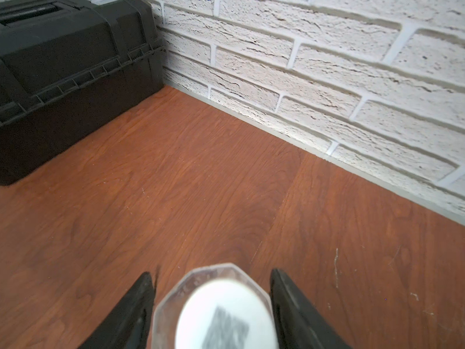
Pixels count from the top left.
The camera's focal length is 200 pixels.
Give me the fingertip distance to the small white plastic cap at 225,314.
25 millimetres
